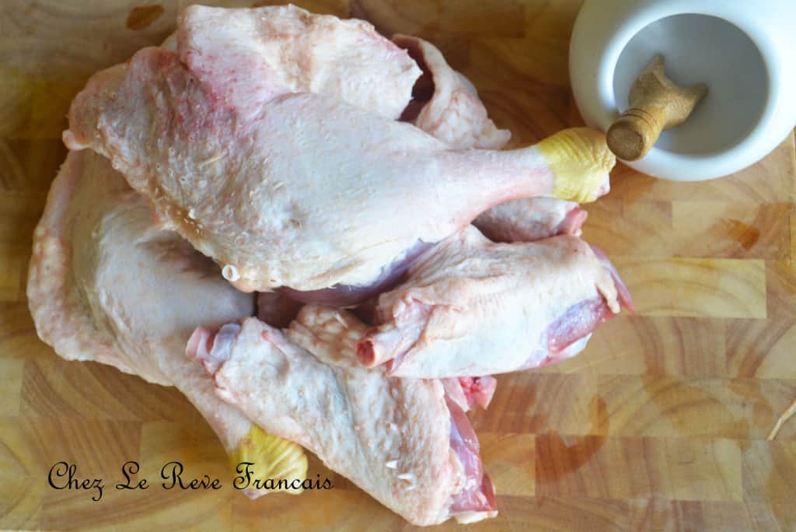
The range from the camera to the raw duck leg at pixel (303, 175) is 0.46 meters.
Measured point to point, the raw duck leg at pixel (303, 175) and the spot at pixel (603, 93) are 0.14 meters apart.
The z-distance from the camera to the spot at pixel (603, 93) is 0.51 meters.
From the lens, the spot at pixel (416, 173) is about 0.47 meters away.
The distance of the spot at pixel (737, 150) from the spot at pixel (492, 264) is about 0.11 meters.
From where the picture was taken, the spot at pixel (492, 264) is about 0.51 meters away.
